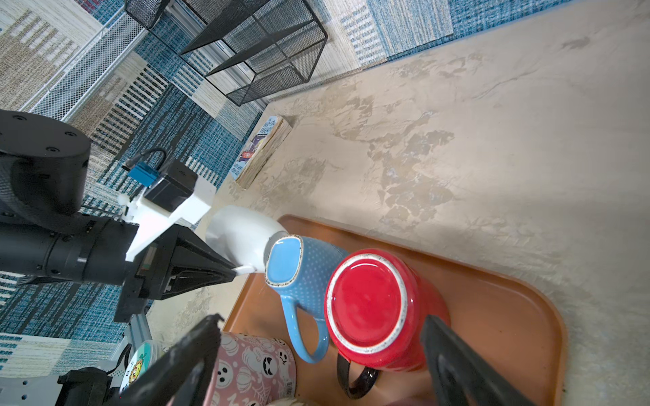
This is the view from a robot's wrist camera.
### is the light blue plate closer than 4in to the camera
Light blue plate not visible

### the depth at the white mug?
Roughly 11.5in

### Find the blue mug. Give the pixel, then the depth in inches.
x=302, y=267, 8.4in

